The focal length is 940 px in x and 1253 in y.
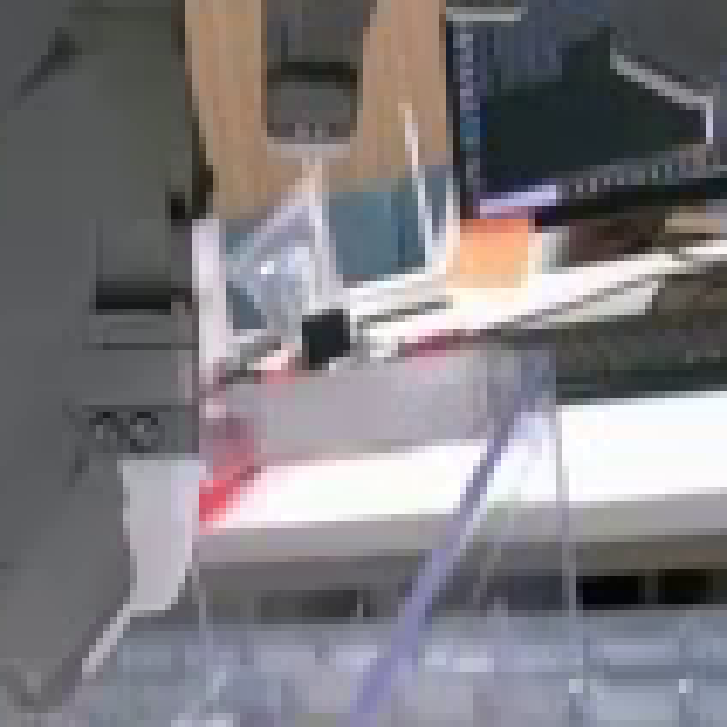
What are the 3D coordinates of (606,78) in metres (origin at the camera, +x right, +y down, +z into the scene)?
(0.221, -0.197, 0.871)

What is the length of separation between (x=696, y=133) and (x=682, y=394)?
9.93 inches

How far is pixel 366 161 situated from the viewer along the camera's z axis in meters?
2.638

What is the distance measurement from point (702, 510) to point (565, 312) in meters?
0.465

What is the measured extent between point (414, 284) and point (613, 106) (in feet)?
1.495

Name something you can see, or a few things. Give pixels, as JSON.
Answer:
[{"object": "desk", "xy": [332, 504]}]

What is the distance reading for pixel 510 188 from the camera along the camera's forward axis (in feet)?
3.015

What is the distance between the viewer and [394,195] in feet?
8.019

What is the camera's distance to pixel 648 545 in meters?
0.518

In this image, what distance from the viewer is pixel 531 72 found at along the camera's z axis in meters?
0.902

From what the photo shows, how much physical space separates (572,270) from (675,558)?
2.193 feet

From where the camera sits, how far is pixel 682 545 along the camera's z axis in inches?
20.20

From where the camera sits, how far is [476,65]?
92.6cm

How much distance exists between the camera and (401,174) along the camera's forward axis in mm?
2553

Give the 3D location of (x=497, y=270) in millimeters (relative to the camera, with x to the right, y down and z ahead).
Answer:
(122, -65, 878)
